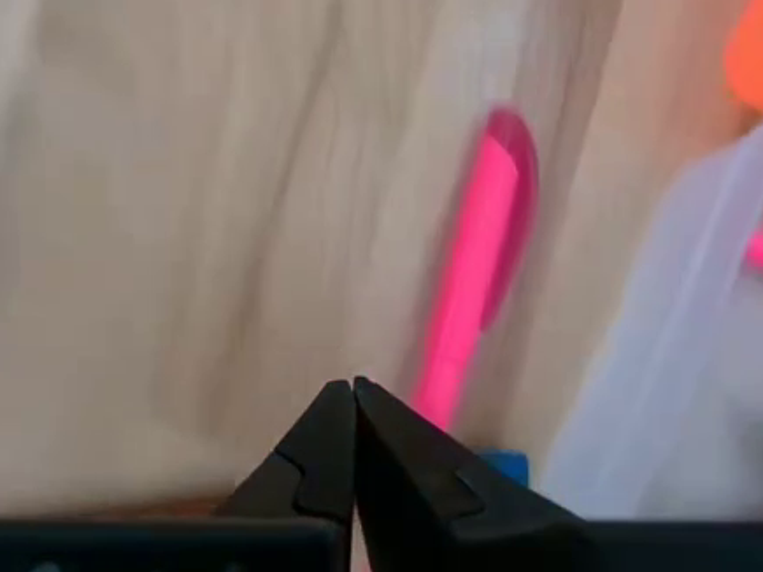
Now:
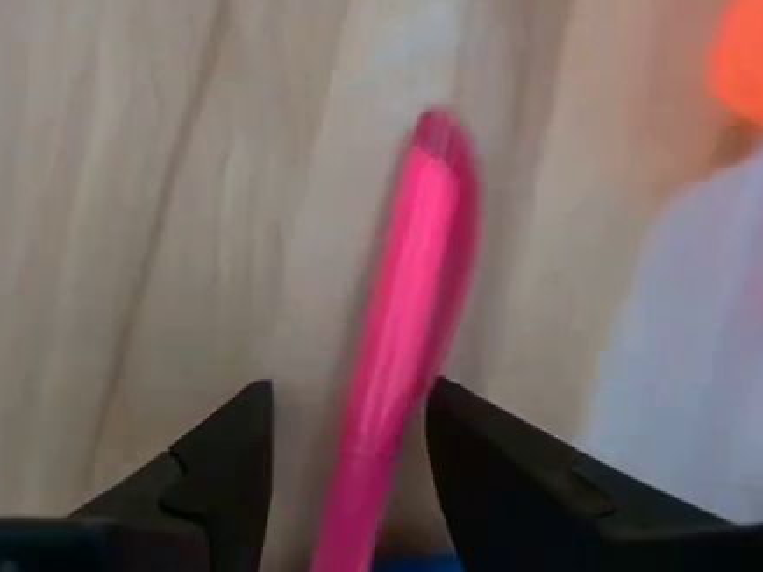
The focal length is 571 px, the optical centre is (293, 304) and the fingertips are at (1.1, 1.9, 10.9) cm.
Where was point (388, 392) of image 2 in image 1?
[461, 321]
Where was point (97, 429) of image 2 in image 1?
[231, 358]
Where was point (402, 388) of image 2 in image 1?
[472, 319]
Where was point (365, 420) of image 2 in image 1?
[444, 339]
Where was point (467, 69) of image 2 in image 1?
[528, 71]
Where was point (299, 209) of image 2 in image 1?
[390, 184]
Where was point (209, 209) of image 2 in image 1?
[321, 184]
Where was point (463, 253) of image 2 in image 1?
[521, 220]
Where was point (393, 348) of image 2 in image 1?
[465, 291]
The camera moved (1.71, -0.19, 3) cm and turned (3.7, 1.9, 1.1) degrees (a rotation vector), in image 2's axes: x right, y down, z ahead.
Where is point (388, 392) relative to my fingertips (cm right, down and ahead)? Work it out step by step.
Match in image 1: (461, 321)
Lens distortion: small
With the camera's turn undone = (461, 321) rotated by (-3.7, -1.9, -1.1) degrees = (442, 355)
Disparity in x = 442 − 388 = 54 px
Pixels from centre = 442 − 293 = 149 px
Depth = (focal length × move right − pixels from centre × move ahead) / disparity = (571 × 1.71 − 149 × 3) / 54 = (976.41 − 447) / 54 = 529.41 / 54 = 9.8 cm
Right of the camera = (x − centre x) × depth / focal length = (388 − 293) × 9.8 / 571 = 1.6 cm
Down from the camera = (y − centre y) × depth / focal length = (392 − 304) × 9.8 / 571 = 1.5 cm
Offset = (right, down, depth) − fingertips = (1.6, 1.5, 9.8) − (1.1, 1.9, 10.9) = (0.5, -0.4, -1.1) cm
If I closed now, would that point be between the fingertips? yes
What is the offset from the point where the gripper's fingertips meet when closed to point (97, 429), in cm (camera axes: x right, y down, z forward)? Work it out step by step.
Match in image 1: (231, 358)
Lens distortion: small
With the camera's turn undone = (231, 358) rotated by (-3.7, -1.9, -1.1) degrees = (213, 397)
Disparity in x = 213 − 97 = 116 px
Pixels from centre = 213 − 293 = -80 px
Depth = (focal length × move right − pixels from centre × move ahead) / disparity = (571 × 1.71 − (-80) × 3) / 116 = (976.41 − (-240)) / 116 = 1216.41 / 116 = 10.5 cm
Right of the camera = (x − centre x) × depth / focal length = (97 − 293) × 10.5 / 571 = -3.6 cm
Down from the camera = (y − centre y) × depth / focal length = (429 − 304) × 10.5 / 571 = 2.3 cm
Offset = (right, down, depth) − fingertips = (-3.6, 2.3, 10.5) − (1.1, 1.9, 10.9) = (-4.7, 0.4, -0.4) cm
If I closed now, would that point be between the fingertips? maybe
